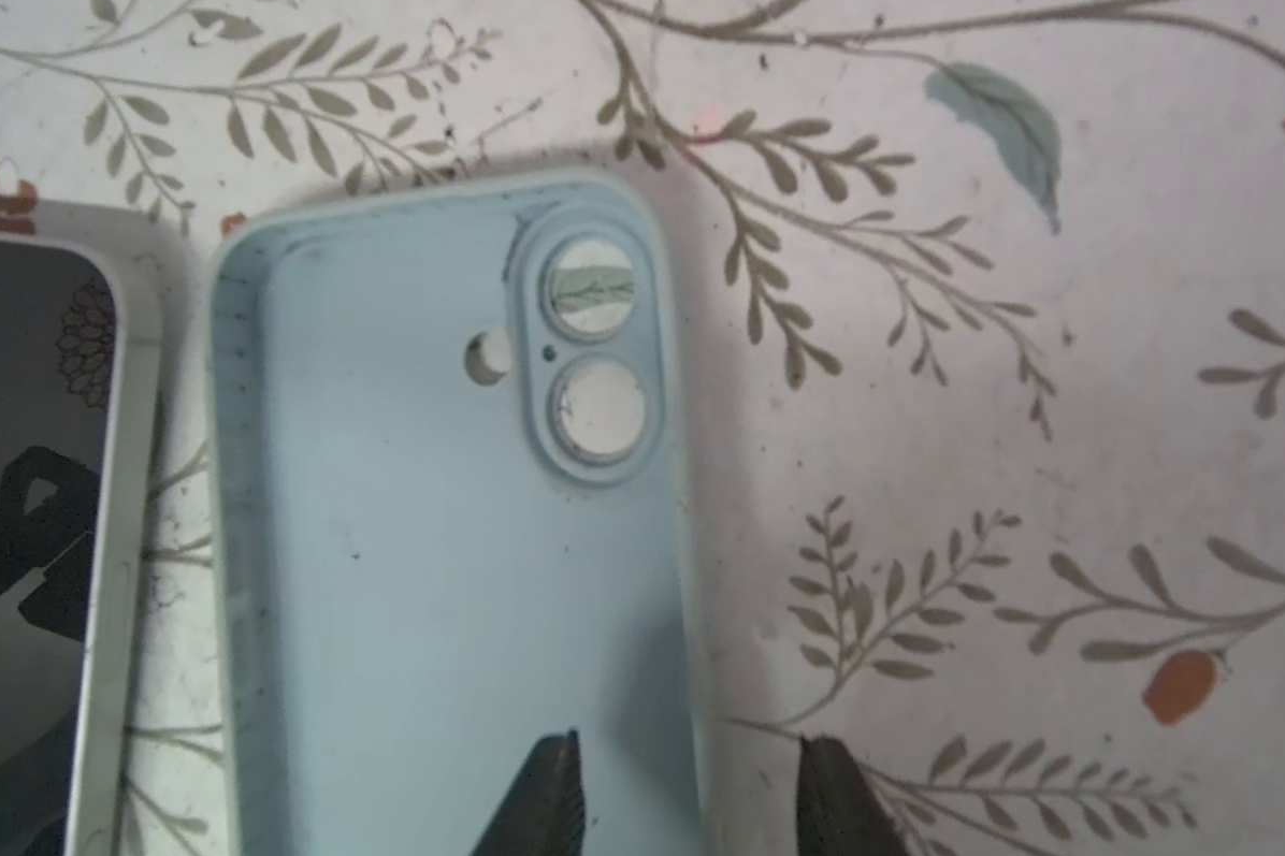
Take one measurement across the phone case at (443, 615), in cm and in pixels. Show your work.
Real size ≈ 7.9 cm
Endpoints: (226, 634), (696, 595)
Size in pixels = sqrt((696 - 226)^2 + (634 - 595)^2) = 472 px
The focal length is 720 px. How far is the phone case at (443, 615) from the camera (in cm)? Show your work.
Depth = focal length * real size / size in pixels = 720 * 7.9 / 472 = 12.1 cm
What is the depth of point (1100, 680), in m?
0.102
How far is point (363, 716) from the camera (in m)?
0.116
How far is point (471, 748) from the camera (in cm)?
11.4
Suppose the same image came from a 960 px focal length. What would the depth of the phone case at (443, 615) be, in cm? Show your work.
Depth = focal length * real size / size in pixels = 960 * 7.9 / 472 = 16.1 cm
